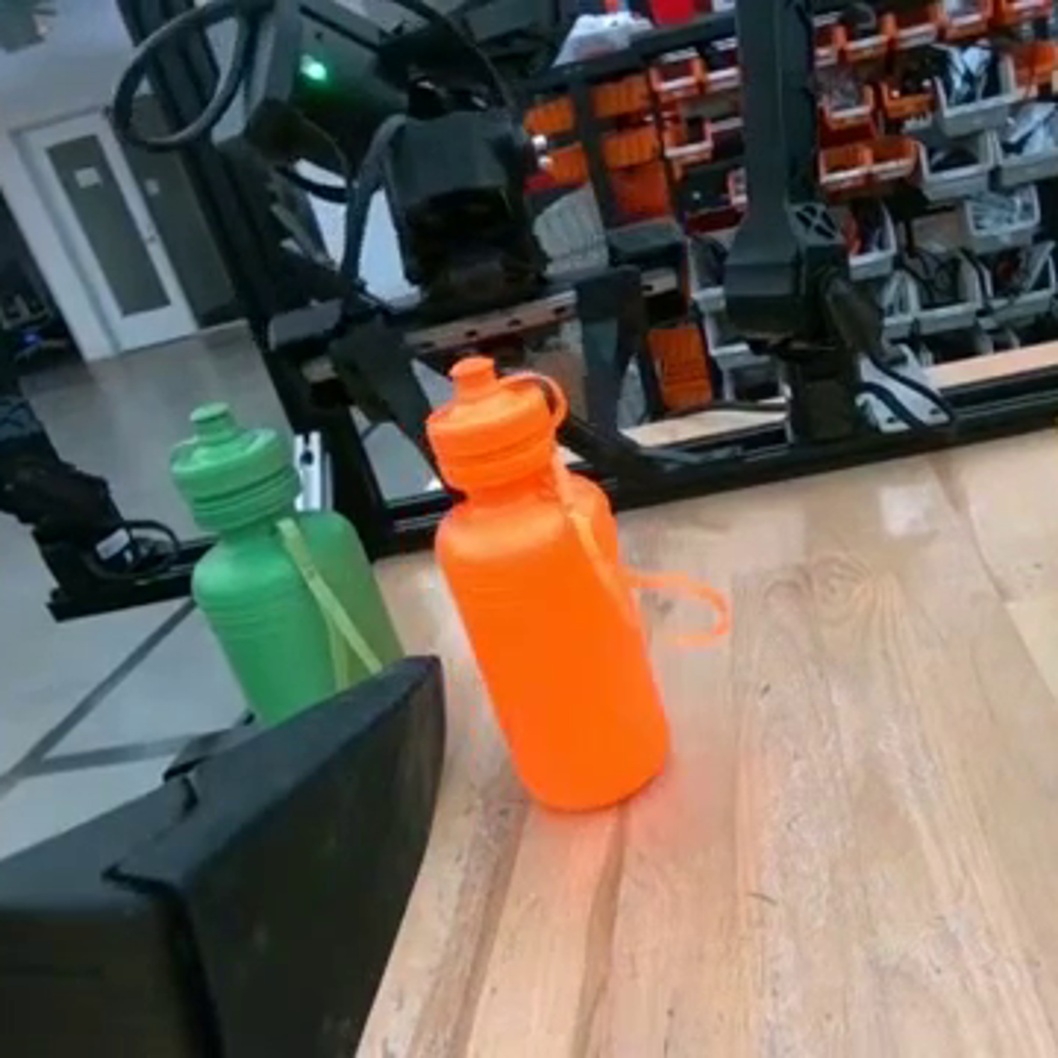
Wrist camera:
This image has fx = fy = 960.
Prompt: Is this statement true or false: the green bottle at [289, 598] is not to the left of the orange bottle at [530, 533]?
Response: false

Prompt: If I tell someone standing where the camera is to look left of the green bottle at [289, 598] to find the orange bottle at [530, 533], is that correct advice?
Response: no

